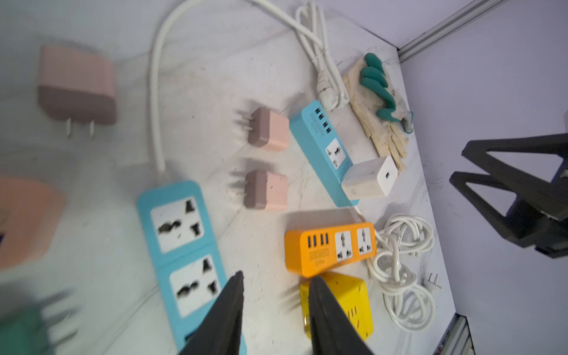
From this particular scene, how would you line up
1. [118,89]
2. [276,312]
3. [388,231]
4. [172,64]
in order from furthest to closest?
1. [388,231]
2. [276,312]
3. [172,64]
4. [118,89]

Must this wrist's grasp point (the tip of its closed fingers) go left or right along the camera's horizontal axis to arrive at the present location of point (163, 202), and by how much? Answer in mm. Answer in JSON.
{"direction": "left", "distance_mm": 94}

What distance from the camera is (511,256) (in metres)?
0.477

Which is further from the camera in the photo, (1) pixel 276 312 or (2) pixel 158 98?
(1) pixel 276 312

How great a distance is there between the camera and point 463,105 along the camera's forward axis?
1.716 feet

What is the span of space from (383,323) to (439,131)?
1.648 feet

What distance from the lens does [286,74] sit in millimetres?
311

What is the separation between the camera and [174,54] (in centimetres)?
21.5

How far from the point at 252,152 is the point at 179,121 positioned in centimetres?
8.7

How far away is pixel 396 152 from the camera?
0.452 metres

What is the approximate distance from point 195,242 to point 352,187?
21.3 cm

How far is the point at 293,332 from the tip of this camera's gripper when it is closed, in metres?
0.199

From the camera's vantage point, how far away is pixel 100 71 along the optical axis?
0.509 feet

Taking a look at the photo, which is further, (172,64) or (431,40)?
(431,40)

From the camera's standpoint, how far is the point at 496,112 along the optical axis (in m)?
0.477

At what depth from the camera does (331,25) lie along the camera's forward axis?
0.405 metres

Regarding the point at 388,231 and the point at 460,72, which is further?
the point at 460,72

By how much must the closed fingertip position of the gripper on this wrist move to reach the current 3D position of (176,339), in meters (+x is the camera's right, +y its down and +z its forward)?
(-0.079, 0.067, 0.056)

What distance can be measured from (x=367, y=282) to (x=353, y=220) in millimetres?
102

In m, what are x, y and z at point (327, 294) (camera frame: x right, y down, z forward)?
(0.019, 0.046, 0.082)

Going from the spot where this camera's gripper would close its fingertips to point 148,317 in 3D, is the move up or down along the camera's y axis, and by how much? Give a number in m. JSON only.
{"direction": "down", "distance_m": 0.062}

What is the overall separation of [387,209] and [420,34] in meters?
0.485

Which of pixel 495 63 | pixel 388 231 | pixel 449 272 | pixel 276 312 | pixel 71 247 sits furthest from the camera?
pixel 449 272

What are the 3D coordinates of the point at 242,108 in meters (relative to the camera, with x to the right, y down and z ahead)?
(-0.047, -0.079, 0.255)

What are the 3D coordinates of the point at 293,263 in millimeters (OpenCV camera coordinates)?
(17, 101, 243)

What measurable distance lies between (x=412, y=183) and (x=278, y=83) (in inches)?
17.25

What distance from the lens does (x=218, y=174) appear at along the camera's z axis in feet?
0.731
